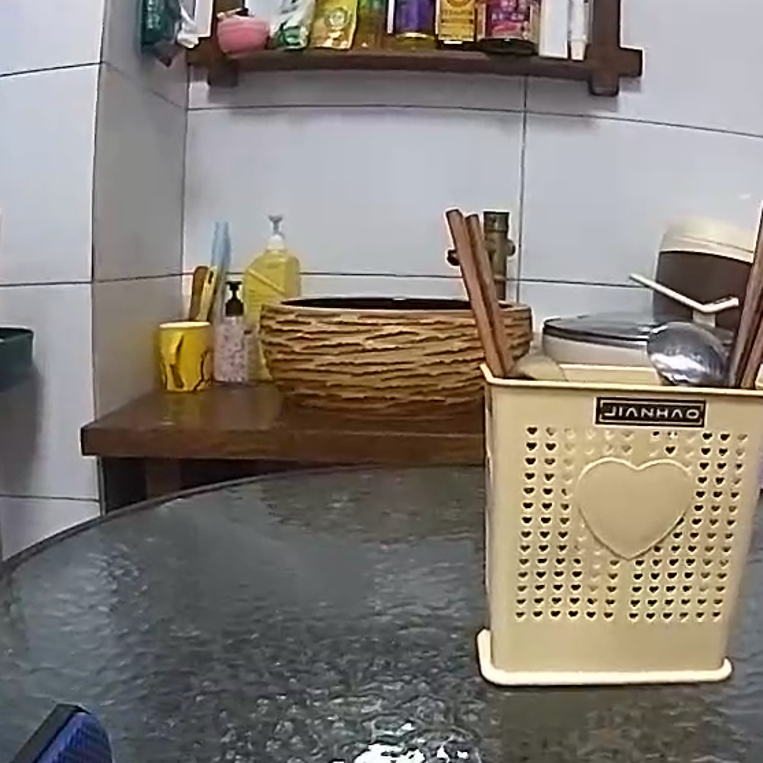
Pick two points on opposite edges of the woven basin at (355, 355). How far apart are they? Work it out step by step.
Real size ≈ 14.8 cm
Opposite edges: (371, 297), (371, 415)
Apparent size = 415 - 297 = 118 px
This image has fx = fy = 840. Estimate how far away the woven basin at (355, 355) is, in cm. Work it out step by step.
Depth = focal length × real size / apparent size = 840 × 14.8 / 118 = 105.4 cm
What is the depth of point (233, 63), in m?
1.29
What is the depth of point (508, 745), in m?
0.37
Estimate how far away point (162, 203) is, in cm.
127.6
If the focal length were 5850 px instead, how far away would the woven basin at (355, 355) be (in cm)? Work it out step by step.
Depth = focal length × real size / apparent size = 5850 × 14.8 / 118 = 733.7 cm
